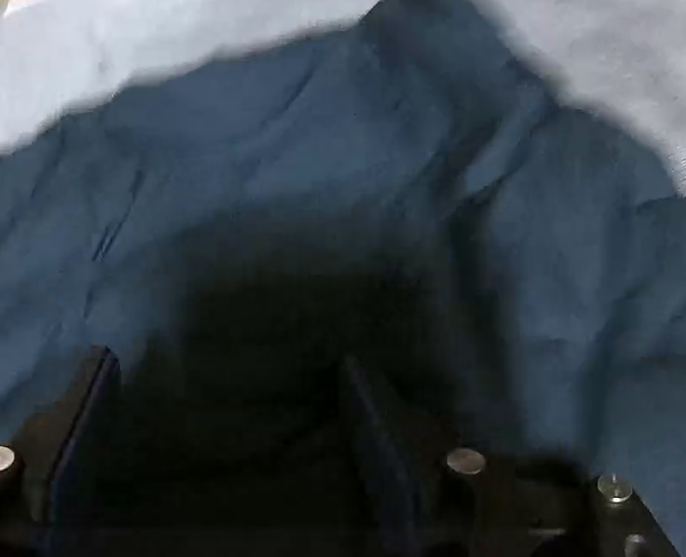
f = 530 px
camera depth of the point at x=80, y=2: 45.0 cm.
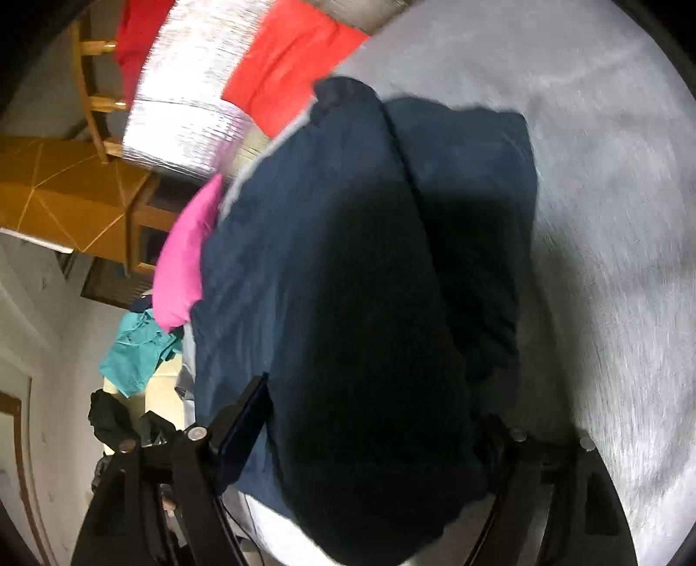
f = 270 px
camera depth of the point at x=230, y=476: 6.7 cm.
